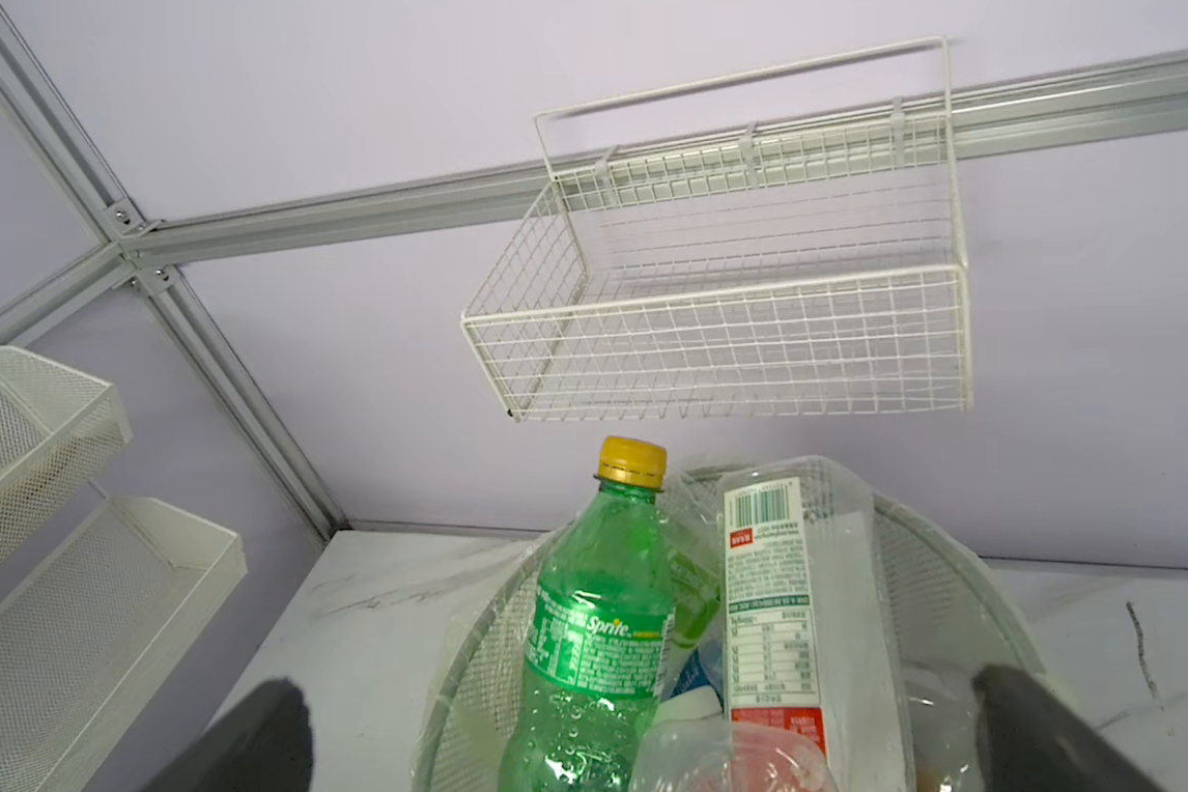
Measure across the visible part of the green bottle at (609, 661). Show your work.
Physical size ≈ 5.5 cm
Opposite edges: (526, 644), (658, 671)
Size in pixels = √((658 − 526)² + (671 − 644)²) = 135 px
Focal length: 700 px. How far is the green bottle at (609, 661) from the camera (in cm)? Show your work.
Distance = focal length × physical size / size in pixels = 700 × 5.5 / 135 = 28.5 cm
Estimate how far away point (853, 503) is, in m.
0.309
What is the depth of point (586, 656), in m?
0.275
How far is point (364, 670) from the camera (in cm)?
70.7
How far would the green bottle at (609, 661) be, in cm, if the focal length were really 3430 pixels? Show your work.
Distance = focal length × physical size / size in pixels = 3430 × 5.5 / 135 = 139.7 cm
